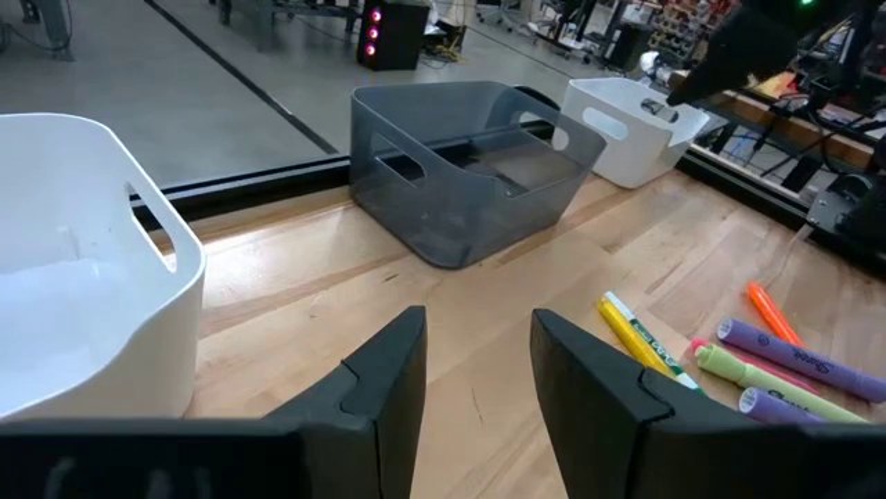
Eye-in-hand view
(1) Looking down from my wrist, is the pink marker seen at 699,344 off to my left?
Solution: nope
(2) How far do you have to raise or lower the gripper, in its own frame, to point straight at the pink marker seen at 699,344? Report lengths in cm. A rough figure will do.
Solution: For the arm to point straight at the pink marker seen at 699,344, its up/down shift in the gripper's own frame is 12 centimetres down.
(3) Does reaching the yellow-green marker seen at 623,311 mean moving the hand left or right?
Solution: Right, judging by the image.
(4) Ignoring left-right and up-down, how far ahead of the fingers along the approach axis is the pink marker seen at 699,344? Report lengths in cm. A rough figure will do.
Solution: About 19 centimetres, forward only.
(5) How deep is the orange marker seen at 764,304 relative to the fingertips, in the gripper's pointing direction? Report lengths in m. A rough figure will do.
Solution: That'd be 0.25 metres.
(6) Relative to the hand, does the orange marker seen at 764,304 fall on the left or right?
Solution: Right, I think.
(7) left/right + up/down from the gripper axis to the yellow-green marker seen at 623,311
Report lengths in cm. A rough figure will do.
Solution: Move the gripper 12 centimetres to the right and 9 centimetres down.
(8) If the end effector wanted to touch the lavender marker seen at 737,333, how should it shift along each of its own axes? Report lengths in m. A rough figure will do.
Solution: The hand-frame displacement from the fingertips to the lavender marker seen at 737,333 is 0.21 metres to the right, 0.12 metres down and 0.20 metres forward.
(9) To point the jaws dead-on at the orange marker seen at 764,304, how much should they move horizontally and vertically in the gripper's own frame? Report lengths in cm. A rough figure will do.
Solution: Aligning the claw with the orange marker seen at 764,304 in the gripper's own frame takes 27 centimetres to the right and 12 centimetres down.
